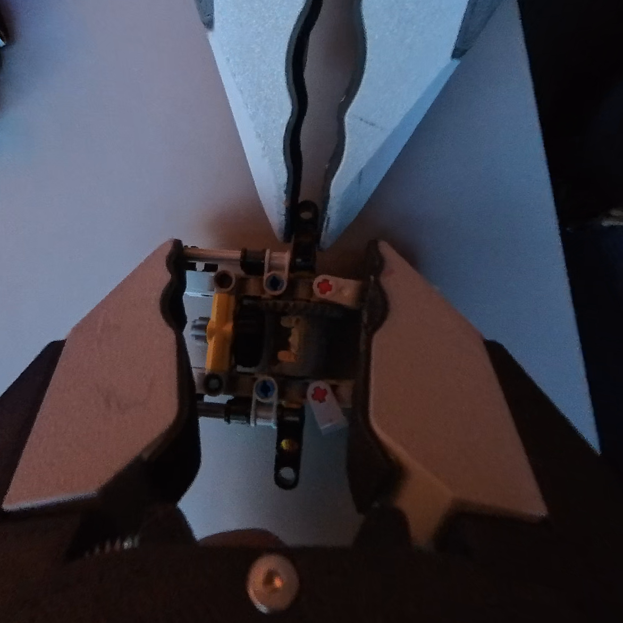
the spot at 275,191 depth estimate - 125 mm
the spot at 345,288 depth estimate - 132 mm
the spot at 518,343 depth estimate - 159 mm
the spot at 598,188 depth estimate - 196 mm
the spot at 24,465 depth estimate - 65 mm
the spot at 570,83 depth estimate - 260 mm
